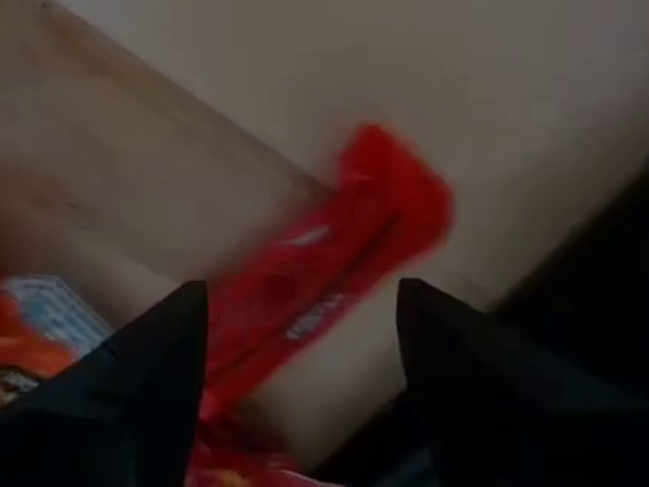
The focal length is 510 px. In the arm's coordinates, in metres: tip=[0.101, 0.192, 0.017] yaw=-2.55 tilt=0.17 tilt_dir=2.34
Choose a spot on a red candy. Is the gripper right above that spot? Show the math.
Red candy: at (354, 244)
Spot straight below the gripper: (294, 257)
Offset right in the picture ≈ 0.014 m
Offset up in the picture ≈ 0.005 m
Picture right, in the arm's axes = (cos(yaw), sin(yaw)) = (cos(-2.55), sin(-2.55)) = (-0.830, -0.558)
Picture up, in the arm's axes = (-sin(yaw), cos(yaw)) = (0.558, -0.830)
Move = offset right × picture right + offset up × picture up = 0.014 × (-0.830, -0.558) + 0.005 × (0.558, -0.830) = (-0.009, -0.012) m
New position = tip + move = (0.101, 0.192) + (-0.009, -0.012) = (0.092, 0.180) m
Distance to move = √((-0.009)² + (-0.012)²) = 0.015 m
Lined up (within 0.02 m)? 0.015 < 0.02, so yes
